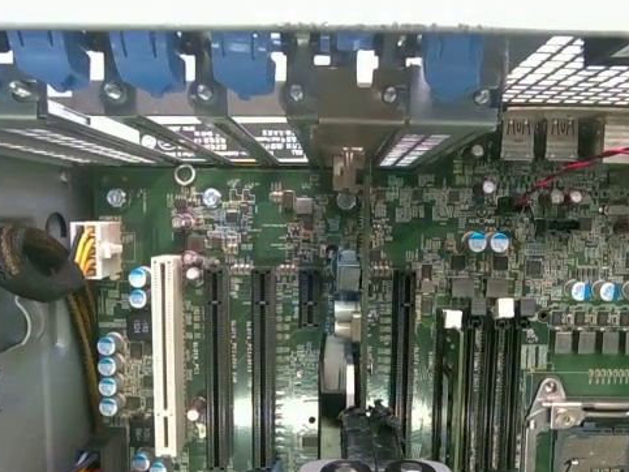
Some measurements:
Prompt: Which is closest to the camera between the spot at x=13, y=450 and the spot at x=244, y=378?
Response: spot at x=13, y=450

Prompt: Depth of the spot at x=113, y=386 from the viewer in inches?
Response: 8.7

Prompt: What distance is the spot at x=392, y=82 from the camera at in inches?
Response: 4.4

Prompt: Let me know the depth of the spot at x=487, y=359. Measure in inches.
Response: 8.7

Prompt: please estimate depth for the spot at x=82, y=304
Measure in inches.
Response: 8.7

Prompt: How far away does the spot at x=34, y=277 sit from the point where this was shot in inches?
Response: 6.7

